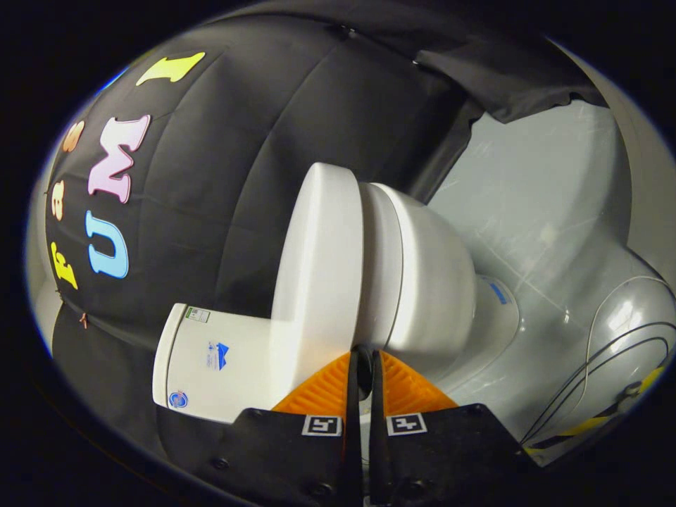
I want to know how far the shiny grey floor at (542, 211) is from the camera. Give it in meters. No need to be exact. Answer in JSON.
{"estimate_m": 0.44}
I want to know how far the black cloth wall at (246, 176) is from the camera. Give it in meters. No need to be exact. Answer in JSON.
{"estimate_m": 0.65}
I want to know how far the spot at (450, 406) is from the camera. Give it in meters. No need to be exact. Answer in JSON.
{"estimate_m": 0.07}
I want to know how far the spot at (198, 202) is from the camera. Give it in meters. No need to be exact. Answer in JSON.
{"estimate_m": 0.64}
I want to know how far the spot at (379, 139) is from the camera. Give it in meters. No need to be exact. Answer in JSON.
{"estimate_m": 0.70}
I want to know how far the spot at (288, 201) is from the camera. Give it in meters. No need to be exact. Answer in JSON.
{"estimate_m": 0.74}
